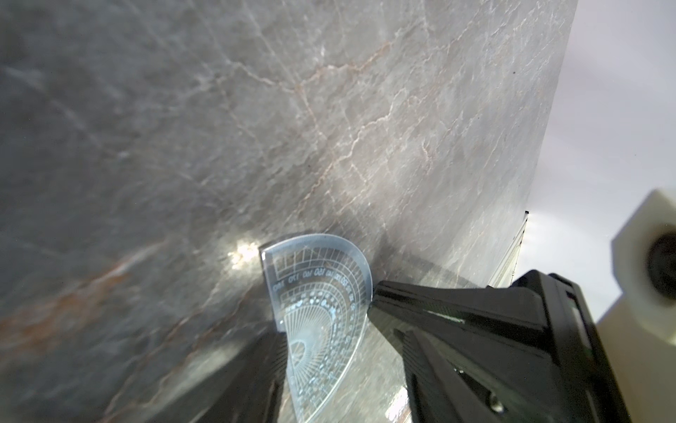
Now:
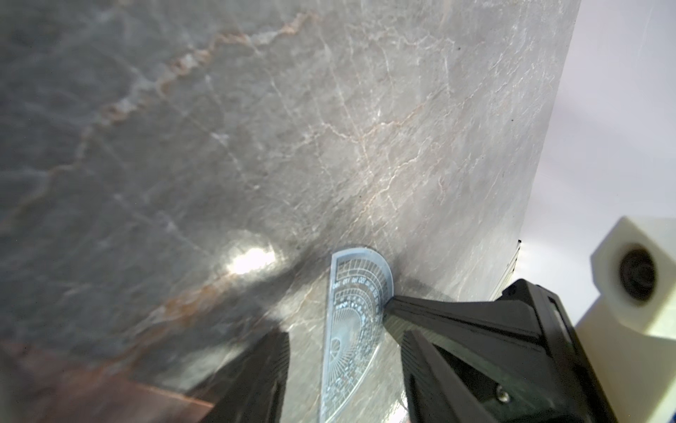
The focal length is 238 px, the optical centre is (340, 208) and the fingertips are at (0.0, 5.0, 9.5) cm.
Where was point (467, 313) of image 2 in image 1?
[464, 301]
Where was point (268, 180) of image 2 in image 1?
[144, 144]
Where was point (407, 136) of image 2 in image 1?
[371, 87]
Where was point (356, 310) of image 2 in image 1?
[319, 305]
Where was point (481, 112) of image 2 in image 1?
[473, 60]
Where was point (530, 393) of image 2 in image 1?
[525, 407]
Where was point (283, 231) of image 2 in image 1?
[189, 215]
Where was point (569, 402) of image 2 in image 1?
[574, 420]
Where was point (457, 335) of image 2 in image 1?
[446, 334]
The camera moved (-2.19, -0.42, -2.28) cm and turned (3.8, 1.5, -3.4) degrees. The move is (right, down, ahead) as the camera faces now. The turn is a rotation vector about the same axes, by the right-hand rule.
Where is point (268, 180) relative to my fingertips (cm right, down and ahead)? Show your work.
Same point in image 1: (144, 144)
Lens distortion: small
Corrected for the turn = (144, 144) rotated by (-3.8, -1.5, 3.4) degrees = (141, 148)
Shift in x = 141 - 268 = -127 px
Pixels from centre = 141 - 340 = -199 px
Depth = (focal length × move right - pixels from centre × move ahead) / shift = (238 × (-2.19) - (-199) × (-2.28)) / (-127) = (-521.22 - 453.72) / (-127) = -974.94 / (-127) = 7.7 cm
Right of the camera = (x - centre x) × depth / focal length = (268 - 340) × 7.7 / 238 = -2.3 cm
Down from the camera = (y - centre y) × depth / focal length = (180 - 208) × 7.7 / 238 = -0.9 cm
Offset = (right, down, depth) - fingertips = (-2.3, -0.9, 7.7) - (0.0, 5.0, 9.5) = (-2.3, -5.9, -1.8) cm
Between the fingers? no
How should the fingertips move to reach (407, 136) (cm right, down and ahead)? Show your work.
Same point in image 1: (371, 87)
Lens distortion: small
Corrected for the turn = (371, 87) rotated by (-3.8, -1.5, 3.4) degrees = (370, 108)
Shift in x = 370 - 407 = -37 px
Pixels from centre = 370 - 340 = 30 px
Depth = (focal length × move right - pixels from centre × move ahead) / shift = (238 × (-2.19) - 30 × (-2.28)) / (-37) = (-521.22 - (-68.4)) / (-37) = -452.82 / (-37) = 12.2 cm
Right of the camera ≈ 3.5 cm
Down from the camera ≈ -3.4 cm
Offset = (right, down, depth) - fingertips = (3.5, -3.4, 12.2) - (0.0, 5.0, 9.5) = (3.5, -8.4, 2.7) cm
Between the fingers? no
